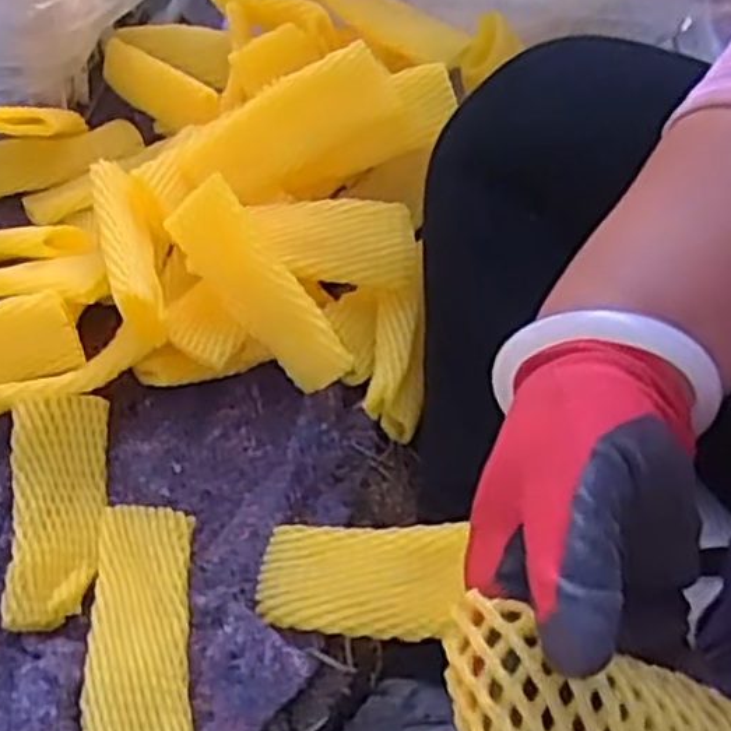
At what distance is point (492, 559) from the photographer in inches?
13.12

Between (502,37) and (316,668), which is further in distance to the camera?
(502,37)

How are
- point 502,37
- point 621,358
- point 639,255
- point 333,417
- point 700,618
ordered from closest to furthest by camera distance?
point 621,358, point 639,255, point 700,618, point 333,417, point 502,37

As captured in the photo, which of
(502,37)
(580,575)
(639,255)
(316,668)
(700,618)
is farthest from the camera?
(502,37)

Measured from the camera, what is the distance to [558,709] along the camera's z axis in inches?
11.98

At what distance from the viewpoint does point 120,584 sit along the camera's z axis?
55.6 centimetres

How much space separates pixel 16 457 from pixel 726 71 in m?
0.444

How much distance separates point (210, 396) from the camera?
0.664m

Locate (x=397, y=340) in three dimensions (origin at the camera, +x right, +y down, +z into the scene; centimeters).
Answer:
(1.8, -1.7, 63.3)

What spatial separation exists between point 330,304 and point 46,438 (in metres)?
0.216

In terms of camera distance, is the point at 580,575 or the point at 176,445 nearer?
the point at 580,575

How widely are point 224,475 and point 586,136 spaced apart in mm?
319

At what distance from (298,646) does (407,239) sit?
0.278 meters

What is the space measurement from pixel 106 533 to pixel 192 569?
2.33 inches

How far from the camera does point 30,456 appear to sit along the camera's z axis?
57.6cm

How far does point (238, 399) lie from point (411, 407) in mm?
128

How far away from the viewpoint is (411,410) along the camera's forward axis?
624 millimetres

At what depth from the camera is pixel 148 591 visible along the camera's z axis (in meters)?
0.554

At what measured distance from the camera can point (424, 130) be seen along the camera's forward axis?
2.181ft

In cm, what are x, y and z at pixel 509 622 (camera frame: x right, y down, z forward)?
(4.3, 8.2, 31.5)

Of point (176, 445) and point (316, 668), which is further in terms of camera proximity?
point (176, 445)

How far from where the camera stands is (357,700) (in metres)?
0.546

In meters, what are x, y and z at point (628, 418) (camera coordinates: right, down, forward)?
(0.085, 0.017, 0.337)
